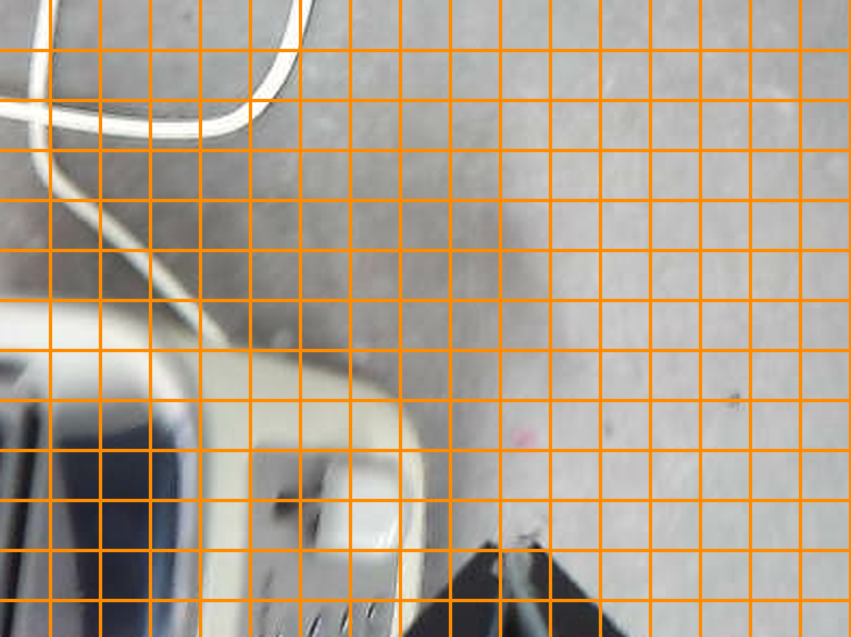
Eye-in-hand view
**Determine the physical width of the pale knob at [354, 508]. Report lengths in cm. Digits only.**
2.8

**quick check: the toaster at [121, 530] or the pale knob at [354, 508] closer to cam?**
toaster

